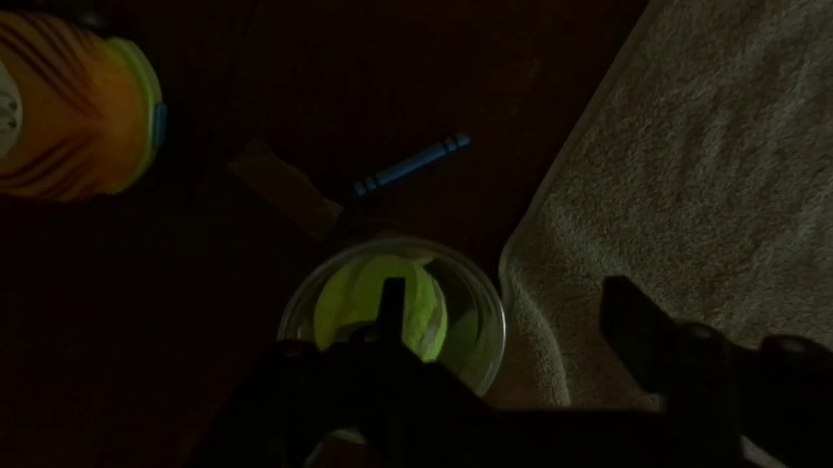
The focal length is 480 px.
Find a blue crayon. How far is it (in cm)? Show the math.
Pixel: (420, 160)
Opposite edges: (352, 192), (468, 136)
Size in pixels = sqrt((468 - 352)^2 + (192 - 136)^2) = 129 px
Physical size ≈ 7.6 cm
Distance from the camera = focal length * physical size / size in pixels = 480 * 7.6 / 129 = 28.3 cm
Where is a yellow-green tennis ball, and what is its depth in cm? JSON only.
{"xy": [351, 293], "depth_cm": 20.5}
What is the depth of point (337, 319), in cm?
20.4
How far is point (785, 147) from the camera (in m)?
0.319
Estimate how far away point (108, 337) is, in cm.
28.9
